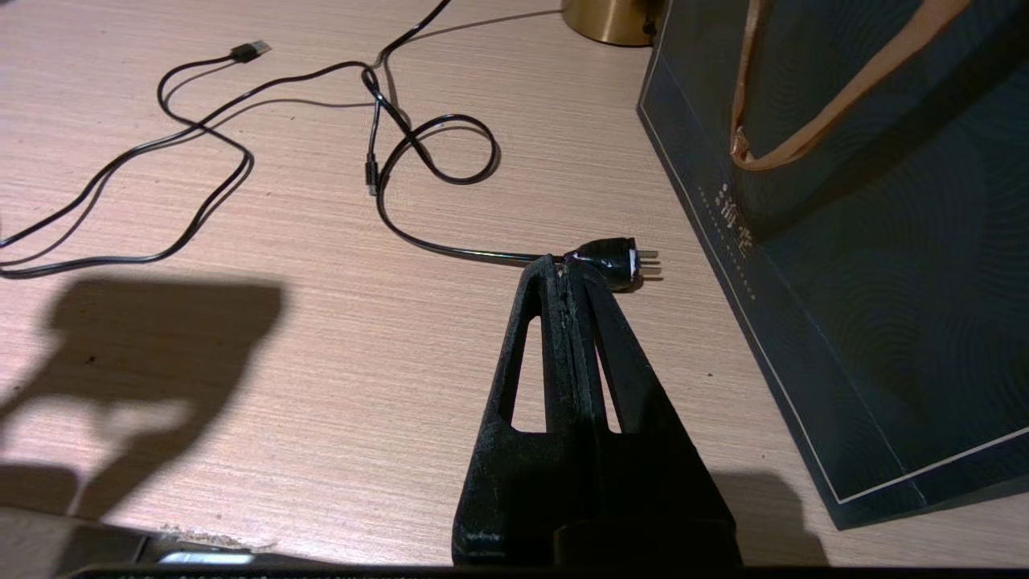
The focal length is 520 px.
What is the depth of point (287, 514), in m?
0.258
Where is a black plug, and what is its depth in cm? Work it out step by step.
Location: (623, 262)
Opposite edges: (608, 239), (616, 290)
Size in the image = √((616 − 608)² + (290 − 239)²) = 52 px
Actual size ≈ 3.3 cm
Depth = focal length × actual size ÷ size in the image = 520 × 3.3 ÷ 52 = 33.0 cm
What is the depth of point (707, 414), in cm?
29.6
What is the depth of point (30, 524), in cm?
25.0
